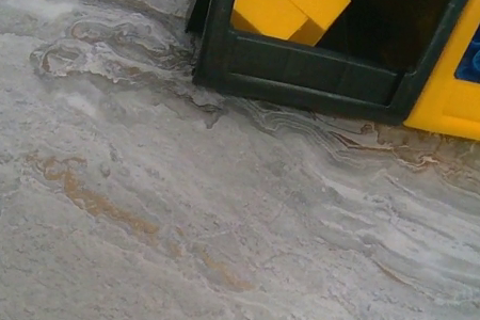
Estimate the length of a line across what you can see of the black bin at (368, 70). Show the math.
Real size ≈ 12.0 cm
Edge pixels: (201, 45), (444, 45)
Size in the image = 444 − 201 = 243 px
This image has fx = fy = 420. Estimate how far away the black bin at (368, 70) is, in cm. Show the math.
Depth = focal length × real size / size in the image = 420 × 12.0 / 243 = 20.7 cm
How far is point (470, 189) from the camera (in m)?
0.263
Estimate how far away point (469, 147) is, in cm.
27.5
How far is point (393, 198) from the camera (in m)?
0.245
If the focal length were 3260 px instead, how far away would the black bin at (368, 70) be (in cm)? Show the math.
Depth = focal length × real size / size in the image = 3260 × 12.0 / 243 = 161.0 cm
